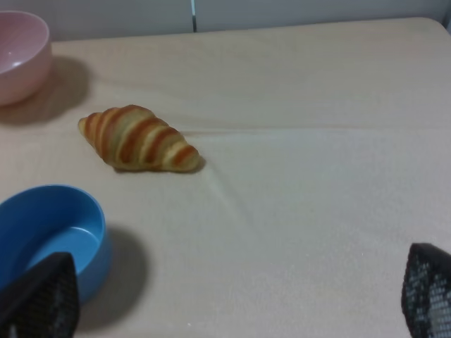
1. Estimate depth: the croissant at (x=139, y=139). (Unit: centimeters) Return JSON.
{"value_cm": 47}
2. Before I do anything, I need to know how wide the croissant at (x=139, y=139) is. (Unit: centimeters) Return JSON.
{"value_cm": 7}
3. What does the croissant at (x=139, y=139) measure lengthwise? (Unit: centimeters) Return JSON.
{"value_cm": 12}
